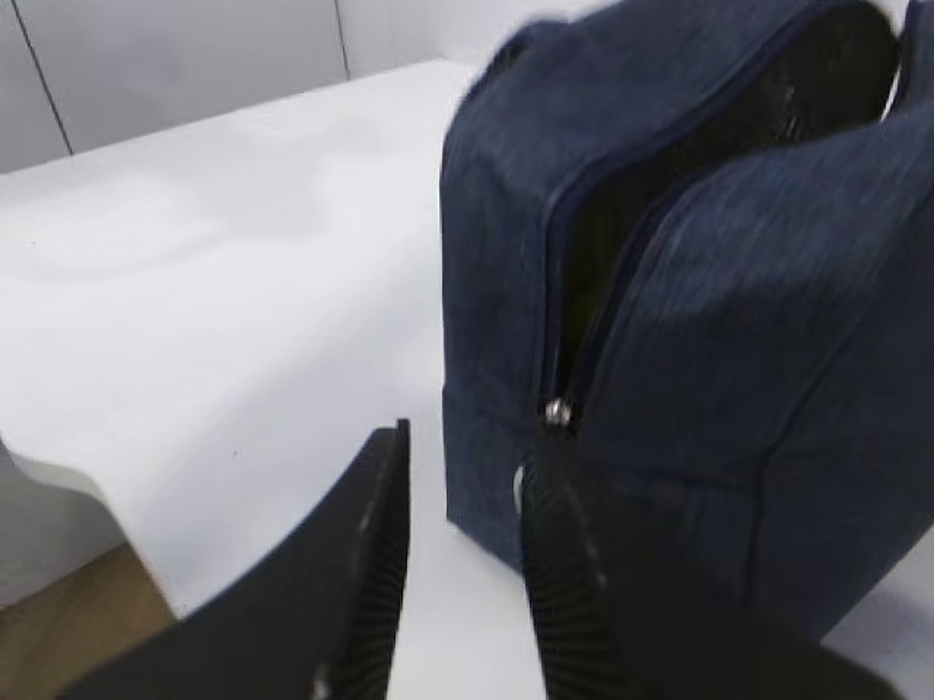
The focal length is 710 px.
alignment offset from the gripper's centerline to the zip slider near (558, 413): right by 27 millimetres, then down by 29 millimetres
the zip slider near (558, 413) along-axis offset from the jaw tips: 66 millimetres
